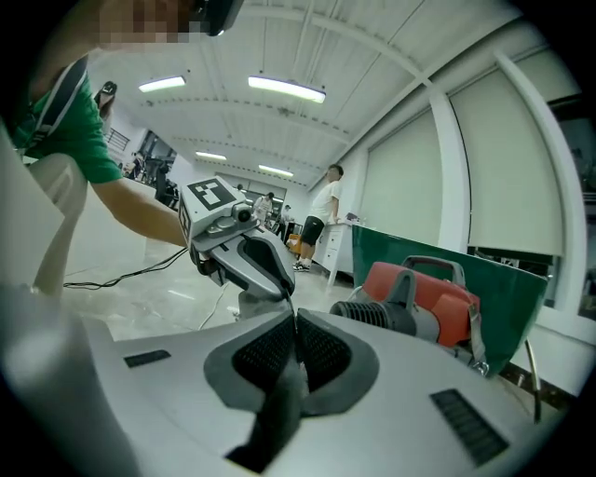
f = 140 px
The actual distance between point (233, 176) and point (211, 170) is close to 1.0 metres.
Between point (330, 188) and point (412, 290), the object deeper in the scene is point (330, 188).
Relative to the camera, point (223, 157) sits at a depth of 4.1 metres.
In this photo, of point (399, 241) and point (211, 170), the more distant one is point (211, 170).
